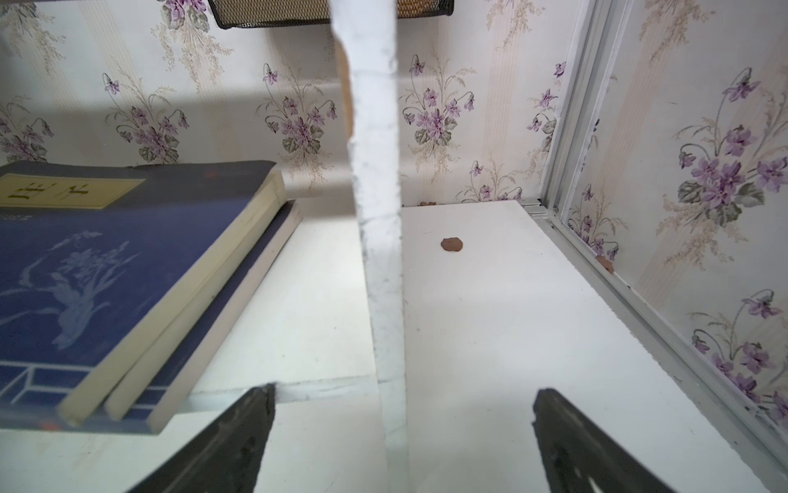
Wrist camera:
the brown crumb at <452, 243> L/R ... right
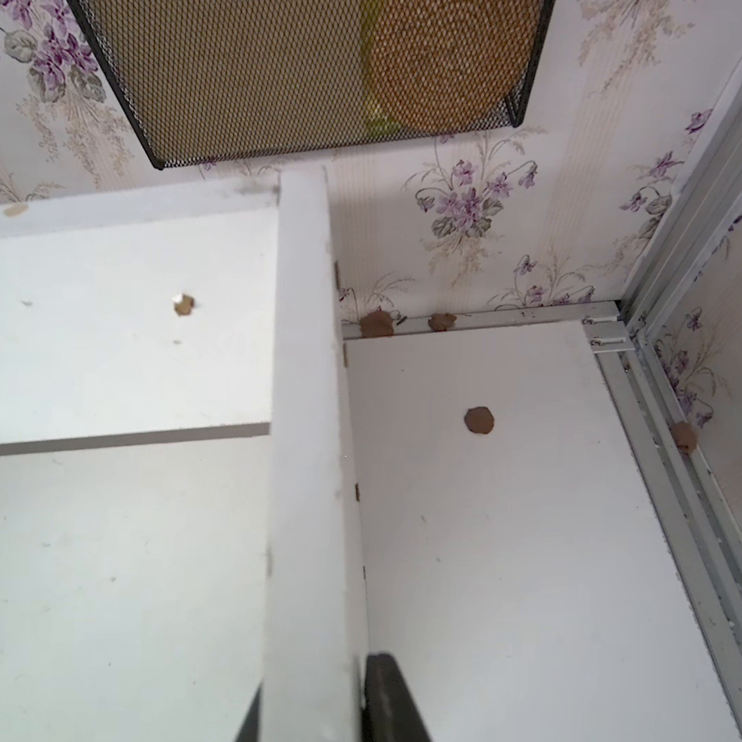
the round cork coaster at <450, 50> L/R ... right
